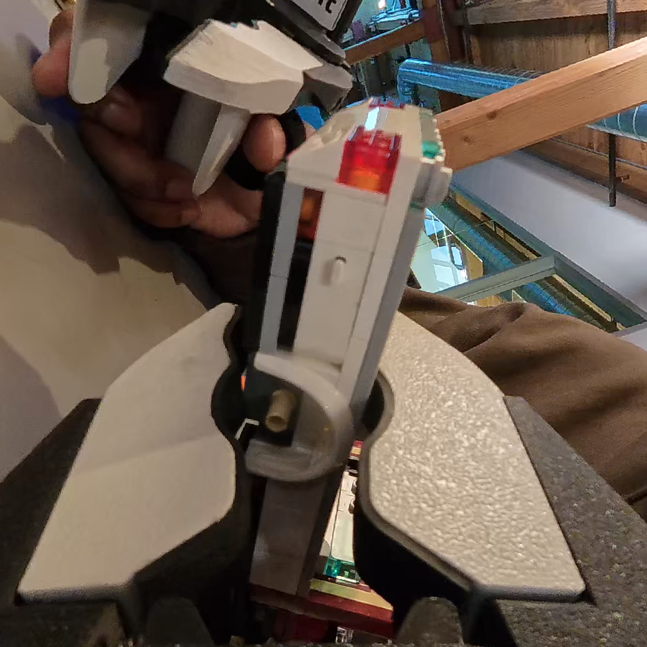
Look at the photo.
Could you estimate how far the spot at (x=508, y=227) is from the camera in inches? It's roughly 156.8 inches from the lens.
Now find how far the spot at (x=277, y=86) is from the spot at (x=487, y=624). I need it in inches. 6.2 inches or so.
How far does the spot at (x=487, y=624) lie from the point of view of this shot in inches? Roughly 2.4 inches from the viewpoint.
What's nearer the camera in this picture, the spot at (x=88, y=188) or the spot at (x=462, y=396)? The spot at (x=462, y=396), I think.
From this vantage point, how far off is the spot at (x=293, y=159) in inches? The spot at (x=293, y=159) sits about 3.1 inches away.
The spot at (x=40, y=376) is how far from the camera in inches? It's roughly 5.5 inches from the lens.
